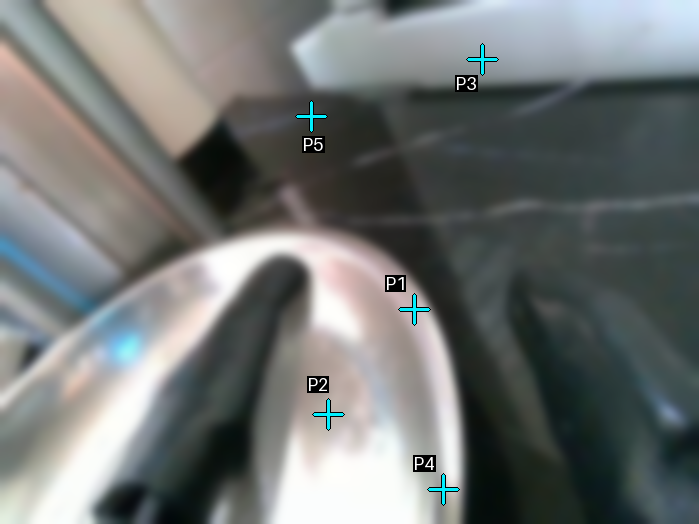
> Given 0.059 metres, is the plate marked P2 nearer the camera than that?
no
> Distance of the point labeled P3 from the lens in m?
0.295 metres
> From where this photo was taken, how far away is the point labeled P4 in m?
0.080 metres
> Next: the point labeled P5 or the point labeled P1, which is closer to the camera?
the point labeled P1
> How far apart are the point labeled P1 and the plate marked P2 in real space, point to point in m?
0.052 metres
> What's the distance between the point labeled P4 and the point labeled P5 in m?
0.324 metres
